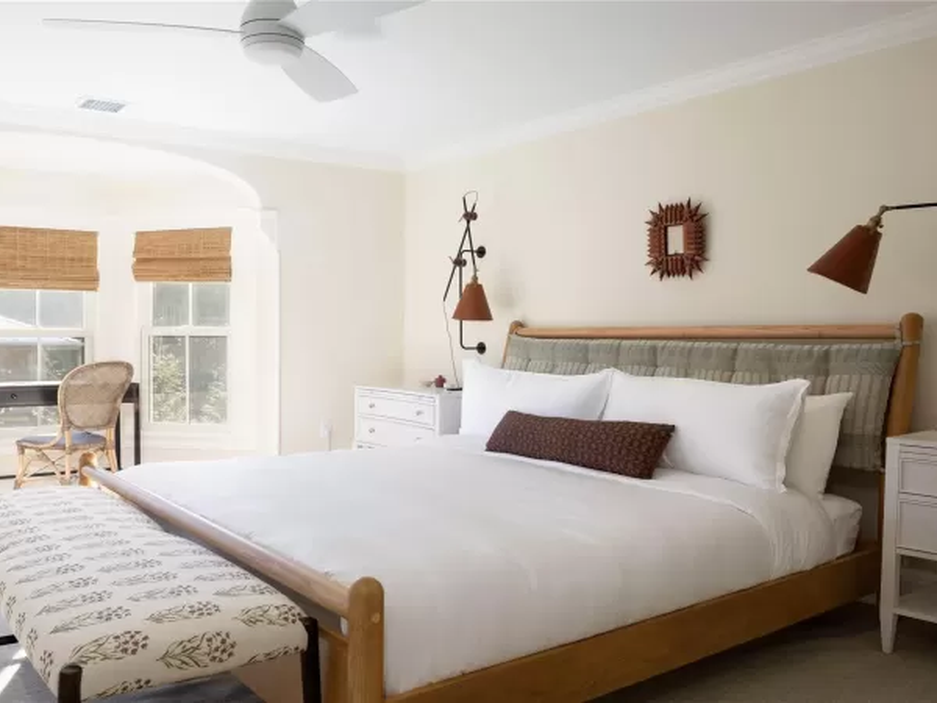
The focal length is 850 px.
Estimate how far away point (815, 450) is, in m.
2.97
